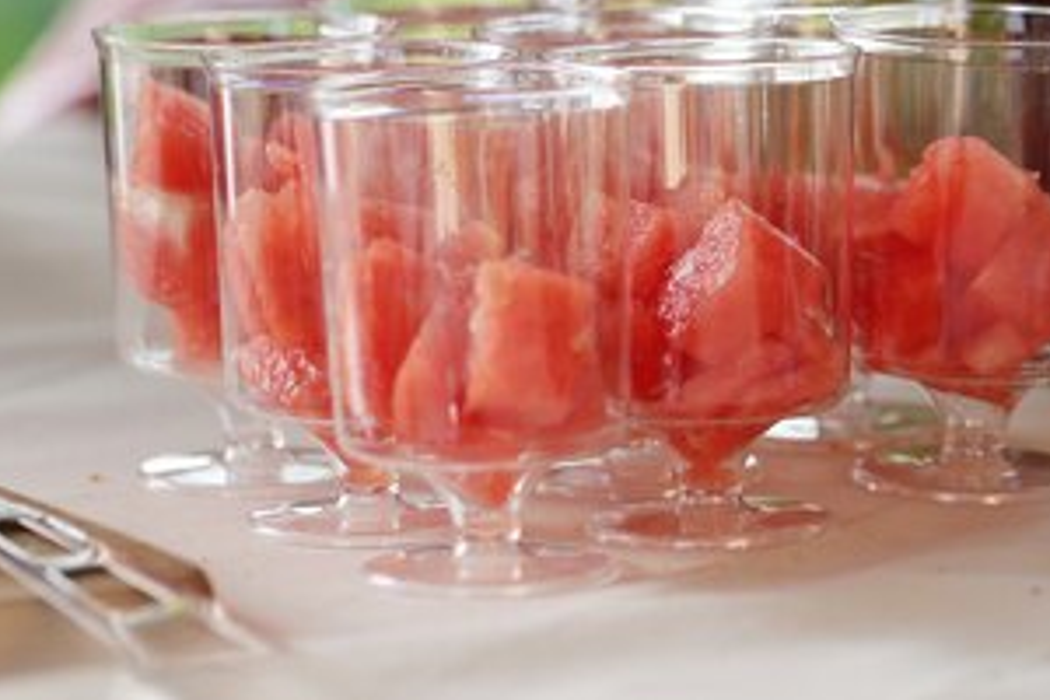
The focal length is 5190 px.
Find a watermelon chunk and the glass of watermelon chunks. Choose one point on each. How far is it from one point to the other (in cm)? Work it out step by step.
Watermelon chunk: pixel (971, 267), depth ≈ 113.2 cm
Glass of watermelon chunks: pixel (474, 302), depth ≈ 104.5 cm
Difference across the image ≈ 10.2 cm
Depth difference = 113.2 - 104.5 = 8.7 cm
Straight-line distance = sqrt(difference across the image^2 + depth difference^2) = sqrt(10.2^2 + 8.7^2) = 13.4 cm
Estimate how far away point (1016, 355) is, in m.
1.132
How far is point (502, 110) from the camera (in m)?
1.054
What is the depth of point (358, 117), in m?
1.051
